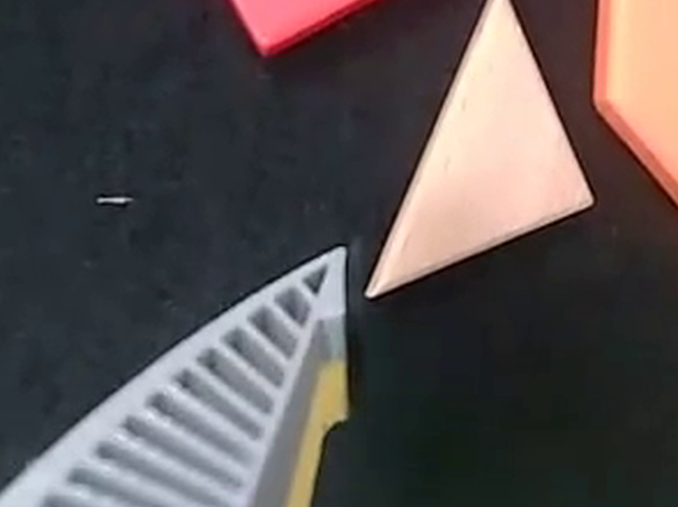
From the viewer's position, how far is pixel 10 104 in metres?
0.15

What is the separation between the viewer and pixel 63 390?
0.496ft

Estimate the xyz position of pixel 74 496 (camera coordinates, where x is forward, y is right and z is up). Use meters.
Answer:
(0.094, -0.022, -0.020)

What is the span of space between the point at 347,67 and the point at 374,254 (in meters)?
0.03

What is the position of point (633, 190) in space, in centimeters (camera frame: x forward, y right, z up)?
(15.4, 4.4, 0.9)

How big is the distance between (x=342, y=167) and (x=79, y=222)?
3.8cm

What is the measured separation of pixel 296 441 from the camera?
0.11 meters

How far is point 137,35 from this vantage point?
15.1 centimetres

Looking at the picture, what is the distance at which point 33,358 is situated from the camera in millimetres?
151

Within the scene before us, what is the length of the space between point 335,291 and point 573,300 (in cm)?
4.6

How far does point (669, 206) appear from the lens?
0.15 metres

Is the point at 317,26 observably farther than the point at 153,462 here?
Yes

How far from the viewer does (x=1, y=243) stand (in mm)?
151

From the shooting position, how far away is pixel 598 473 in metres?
0.15

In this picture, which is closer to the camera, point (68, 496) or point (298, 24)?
point (68, 496)

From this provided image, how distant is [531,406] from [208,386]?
0.06 metres

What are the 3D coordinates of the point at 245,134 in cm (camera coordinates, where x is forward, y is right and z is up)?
(15.1, -1.3, 1.7)

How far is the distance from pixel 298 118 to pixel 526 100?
3.4 cm

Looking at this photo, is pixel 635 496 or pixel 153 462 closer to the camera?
pixel 153 462

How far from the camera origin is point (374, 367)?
0.15 metres

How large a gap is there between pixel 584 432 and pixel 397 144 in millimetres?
50
